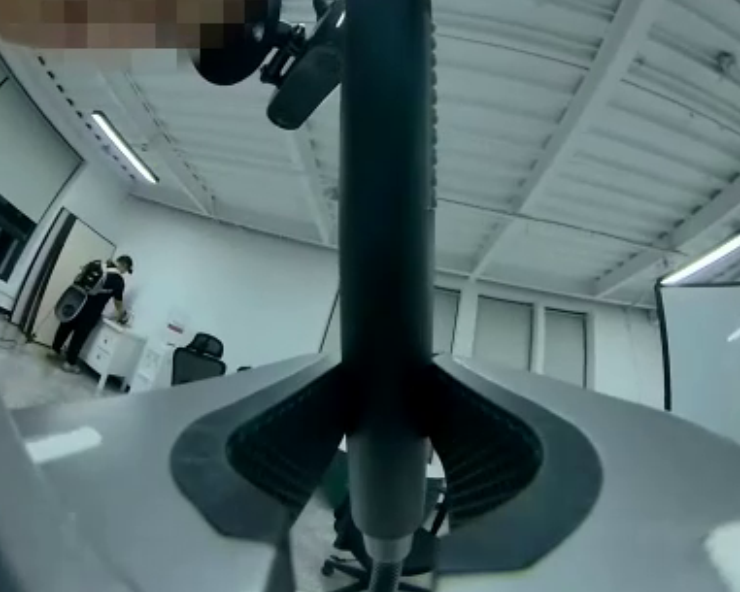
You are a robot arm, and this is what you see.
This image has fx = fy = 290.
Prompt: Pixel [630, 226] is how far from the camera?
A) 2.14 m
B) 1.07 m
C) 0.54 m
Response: A) 2.14 m

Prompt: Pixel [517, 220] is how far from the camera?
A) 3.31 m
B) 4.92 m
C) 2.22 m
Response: C) 2.22 m

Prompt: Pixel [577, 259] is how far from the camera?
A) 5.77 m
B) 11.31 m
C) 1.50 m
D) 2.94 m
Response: D) 2.94 m

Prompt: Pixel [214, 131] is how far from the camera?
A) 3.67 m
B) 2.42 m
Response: B) 2.42 m

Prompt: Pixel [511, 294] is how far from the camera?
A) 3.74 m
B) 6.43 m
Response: A) 3.74 m

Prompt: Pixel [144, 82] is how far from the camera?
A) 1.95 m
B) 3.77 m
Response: A) 1.95 m

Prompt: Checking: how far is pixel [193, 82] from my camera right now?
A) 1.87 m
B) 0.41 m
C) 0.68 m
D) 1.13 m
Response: A) 1.87 m

